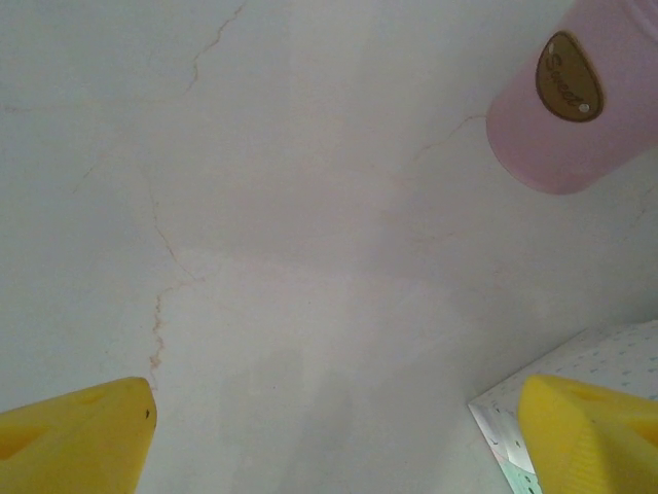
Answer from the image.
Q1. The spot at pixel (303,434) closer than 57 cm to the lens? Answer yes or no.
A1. yes

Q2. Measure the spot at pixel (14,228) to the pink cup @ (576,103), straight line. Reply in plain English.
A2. They're about 36.0 cm apart.

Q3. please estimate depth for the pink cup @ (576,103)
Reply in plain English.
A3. 23.9 cm, roughly.

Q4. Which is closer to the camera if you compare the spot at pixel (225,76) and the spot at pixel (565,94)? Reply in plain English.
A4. The spot at pixel (565,94) is closer to the camera.

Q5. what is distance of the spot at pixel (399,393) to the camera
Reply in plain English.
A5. 25.8 cm, roughly.

